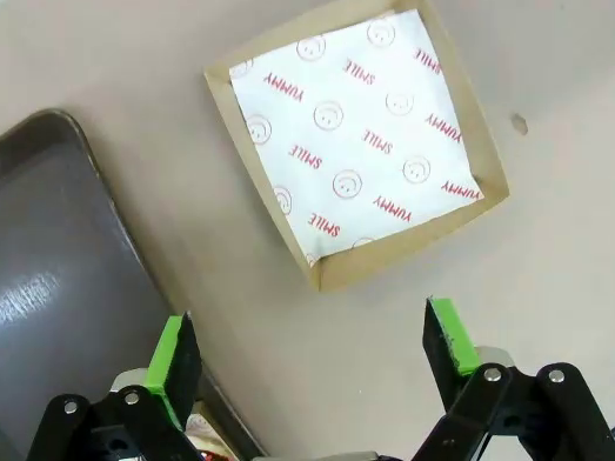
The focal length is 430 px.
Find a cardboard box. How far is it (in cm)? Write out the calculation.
Location: (345, 267)
Endpoints: (303, 14), (420, 248)
Size in the image = √((420 - 303)² + (248 - 14)²) = 262 px
Actual size ≈ 15.2 cm
Distance from the camera = focal length × actual size / size in the image = 430 × 15.2 / 262 = 24.9 cm
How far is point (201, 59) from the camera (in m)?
0.247
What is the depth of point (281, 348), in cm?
27.5
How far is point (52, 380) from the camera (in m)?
0.270
